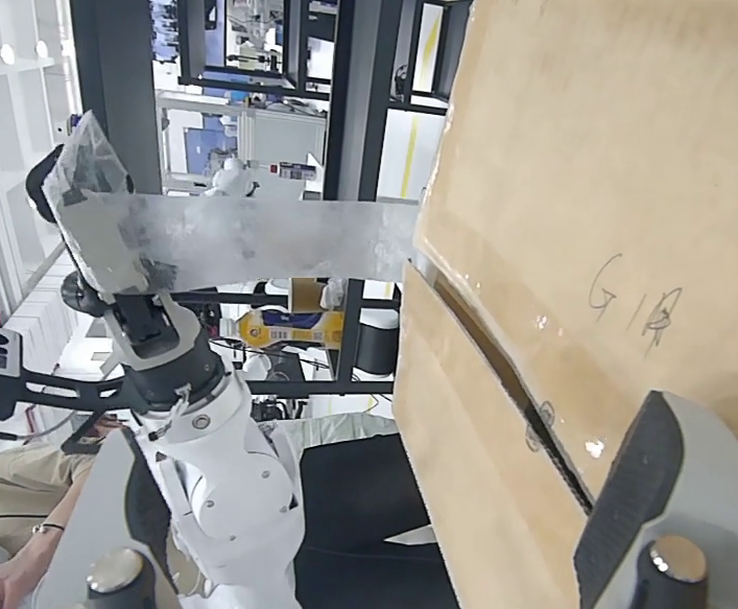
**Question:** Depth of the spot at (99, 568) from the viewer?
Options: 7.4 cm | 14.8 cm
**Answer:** 7.4 cm

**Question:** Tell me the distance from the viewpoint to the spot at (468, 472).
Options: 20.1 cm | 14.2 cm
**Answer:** 20.1 cm

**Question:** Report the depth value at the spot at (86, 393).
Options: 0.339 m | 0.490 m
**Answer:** 0.339 m

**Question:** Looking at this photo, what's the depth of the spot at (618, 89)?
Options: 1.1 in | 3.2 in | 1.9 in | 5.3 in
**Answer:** 5.3 in

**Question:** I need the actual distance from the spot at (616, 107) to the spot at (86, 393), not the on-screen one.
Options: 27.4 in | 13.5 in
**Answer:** 13.5 in

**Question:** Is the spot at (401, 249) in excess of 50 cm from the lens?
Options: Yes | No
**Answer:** No

